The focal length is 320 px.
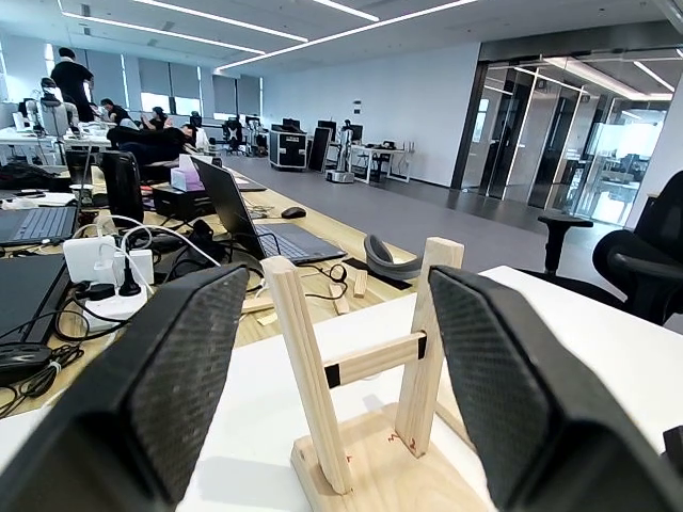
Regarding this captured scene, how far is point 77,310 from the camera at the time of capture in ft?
1.790

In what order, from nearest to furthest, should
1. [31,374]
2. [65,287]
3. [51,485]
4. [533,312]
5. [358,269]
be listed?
[51,485], [533,312], [31,374], [65,287], [358,269]

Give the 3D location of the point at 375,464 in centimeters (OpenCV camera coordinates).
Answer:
(3.5, 19.5, 31.4)

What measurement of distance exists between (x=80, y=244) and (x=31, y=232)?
444 millimetres

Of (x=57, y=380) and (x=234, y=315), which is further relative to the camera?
(x=57, y=380)

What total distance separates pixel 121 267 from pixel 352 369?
0.526 m

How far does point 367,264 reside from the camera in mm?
835

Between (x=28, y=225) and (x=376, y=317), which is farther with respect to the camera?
(x=28, y=225)

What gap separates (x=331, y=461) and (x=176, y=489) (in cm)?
24.6

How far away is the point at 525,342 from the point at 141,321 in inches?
2.83

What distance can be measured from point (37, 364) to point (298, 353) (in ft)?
1.352

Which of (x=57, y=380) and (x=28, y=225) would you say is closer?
(x=57, y=380)

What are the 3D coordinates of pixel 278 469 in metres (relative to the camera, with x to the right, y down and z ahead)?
(-0.062, 0.209, 0.328)

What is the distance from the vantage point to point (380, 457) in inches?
12.60

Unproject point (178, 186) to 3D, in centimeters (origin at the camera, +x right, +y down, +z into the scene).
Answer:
(-53.5, -25.8, 108.0)

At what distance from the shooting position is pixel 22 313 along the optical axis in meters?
0.508

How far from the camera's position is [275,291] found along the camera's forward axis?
209 mm

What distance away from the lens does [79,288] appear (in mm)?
571

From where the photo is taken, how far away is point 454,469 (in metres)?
0.316

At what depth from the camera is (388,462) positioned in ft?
1.037

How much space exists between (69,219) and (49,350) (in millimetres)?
681

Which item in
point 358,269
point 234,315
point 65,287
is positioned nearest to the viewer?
point 234,315

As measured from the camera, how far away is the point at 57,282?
60.3cm
